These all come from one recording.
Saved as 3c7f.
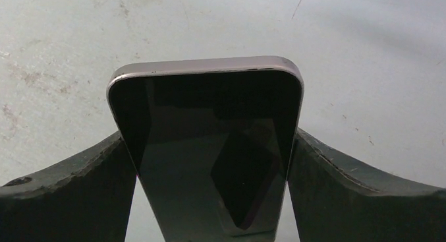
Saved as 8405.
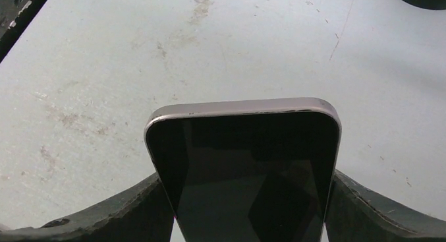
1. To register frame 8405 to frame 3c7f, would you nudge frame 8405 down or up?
up
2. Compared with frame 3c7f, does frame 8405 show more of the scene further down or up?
up
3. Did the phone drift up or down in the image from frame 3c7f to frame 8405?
down
